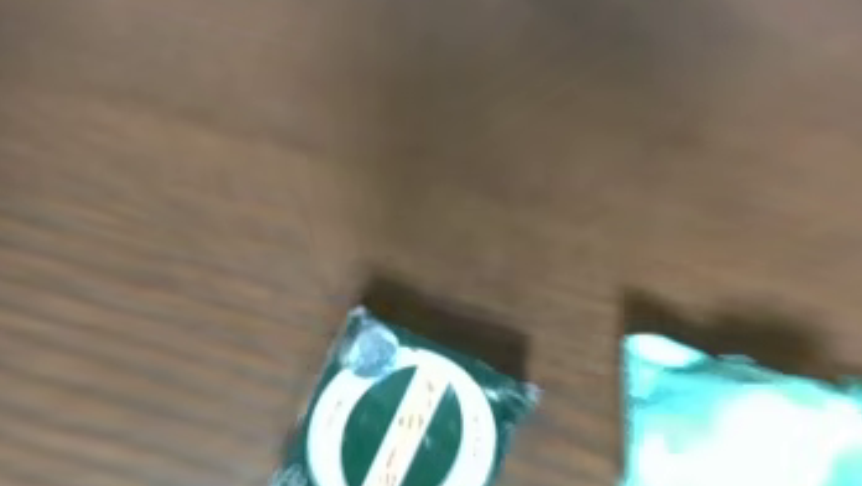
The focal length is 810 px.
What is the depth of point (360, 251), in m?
0.268
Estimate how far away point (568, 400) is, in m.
0.271
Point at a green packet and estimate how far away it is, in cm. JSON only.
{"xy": [412, 412], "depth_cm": 24.2}
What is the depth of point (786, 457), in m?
0.239
